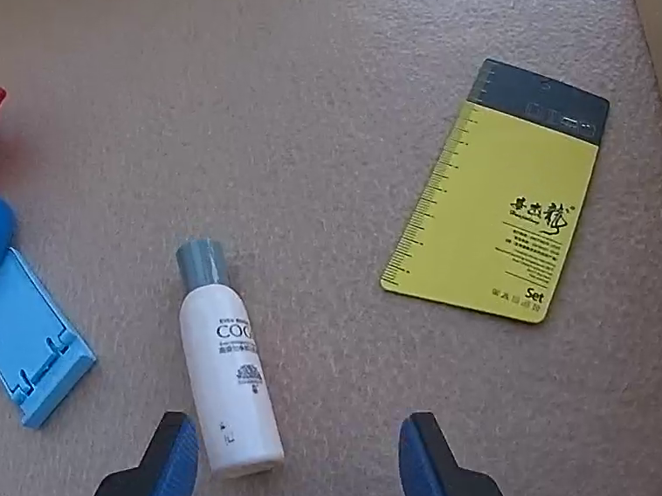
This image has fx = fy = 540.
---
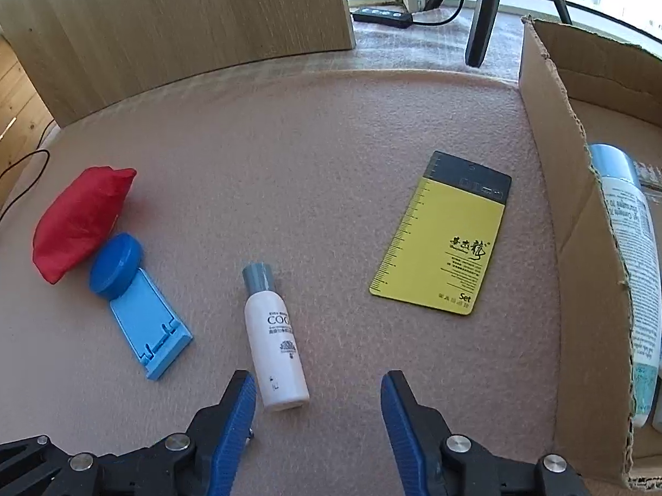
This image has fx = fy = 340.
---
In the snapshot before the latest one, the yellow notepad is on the right.
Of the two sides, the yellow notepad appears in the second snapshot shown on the right.
